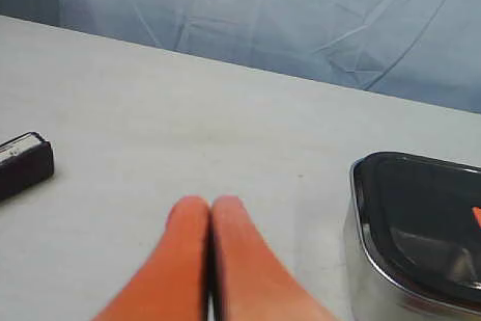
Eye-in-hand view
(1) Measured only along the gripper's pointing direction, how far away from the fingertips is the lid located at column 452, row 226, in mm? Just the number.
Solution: 194
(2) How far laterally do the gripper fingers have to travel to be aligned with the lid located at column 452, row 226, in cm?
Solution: right 16.5
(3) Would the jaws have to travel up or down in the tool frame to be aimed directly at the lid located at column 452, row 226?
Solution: down
